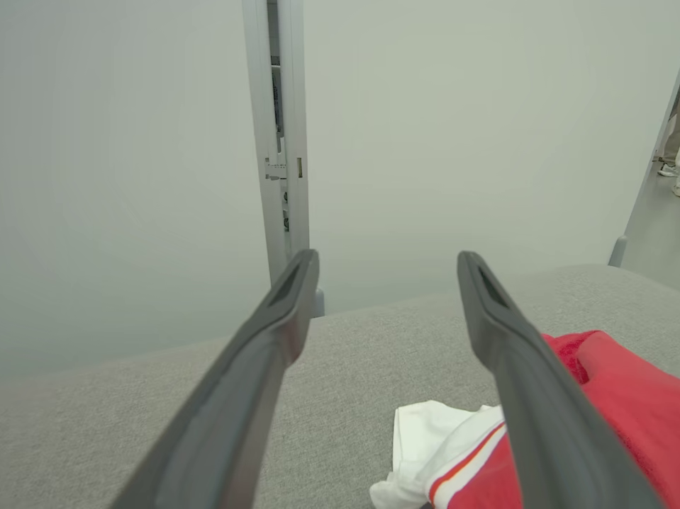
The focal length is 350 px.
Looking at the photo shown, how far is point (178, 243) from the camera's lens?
23.36 inches

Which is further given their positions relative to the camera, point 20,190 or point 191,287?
point 191,287

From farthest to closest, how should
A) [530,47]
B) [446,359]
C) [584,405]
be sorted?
[530,47] → [446,359] → [584,405]

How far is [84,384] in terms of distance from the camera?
33.0 centimetres

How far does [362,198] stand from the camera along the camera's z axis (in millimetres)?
654

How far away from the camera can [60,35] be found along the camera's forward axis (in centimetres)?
43.8

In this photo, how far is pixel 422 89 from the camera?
59.6 centimetres

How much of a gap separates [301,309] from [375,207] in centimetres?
59.8

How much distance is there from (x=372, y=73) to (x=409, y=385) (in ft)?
1.616

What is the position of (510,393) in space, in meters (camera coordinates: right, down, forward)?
(0.035, 0.029, 0.069)

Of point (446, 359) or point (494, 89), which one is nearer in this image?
point (446, 359)

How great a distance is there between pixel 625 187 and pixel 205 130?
1.043 meters

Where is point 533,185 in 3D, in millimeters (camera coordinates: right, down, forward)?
(453, -163, 765)

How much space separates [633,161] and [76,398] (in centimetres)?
119.7

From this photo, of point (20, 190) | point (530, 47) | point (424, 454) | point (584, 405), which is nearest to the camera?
point (584, 405)

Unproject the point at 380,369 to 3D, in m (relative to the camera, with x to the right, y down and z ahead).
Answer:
(0.038, 0.108, 0.325)

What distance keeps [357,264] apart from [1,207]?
559mm

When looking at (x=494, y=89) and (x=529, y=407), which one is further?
(x=494, y=89)

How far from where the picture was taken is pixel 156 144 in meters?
0.522

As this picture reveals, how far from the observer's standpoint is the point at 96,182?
522 millimetres

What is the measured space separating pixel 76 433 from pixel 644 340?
0.552 m

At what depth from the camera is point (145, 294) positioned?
614mm

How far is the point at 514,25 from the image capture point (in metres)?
0.592
